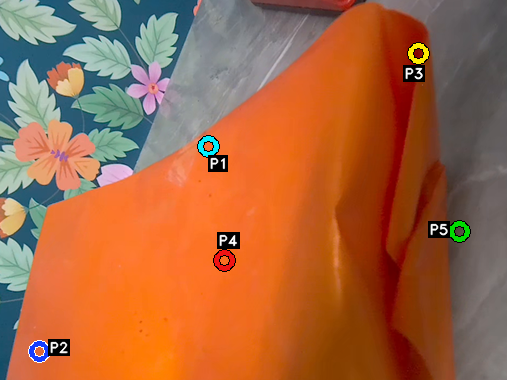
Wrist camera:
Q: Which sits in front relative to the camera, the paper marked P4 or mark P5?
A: paper marked P4
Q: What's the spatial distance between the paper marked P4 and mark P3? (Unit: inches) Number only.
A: 3.0
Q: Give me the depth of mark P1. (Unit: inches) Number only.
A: 5.5
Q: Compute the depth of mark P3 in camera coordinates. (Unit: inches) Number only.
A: 3.9
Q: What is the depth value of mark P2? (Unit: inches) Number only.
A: 7.1
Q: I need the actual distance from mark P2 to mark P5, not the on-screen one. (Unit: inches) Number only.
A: 7.7
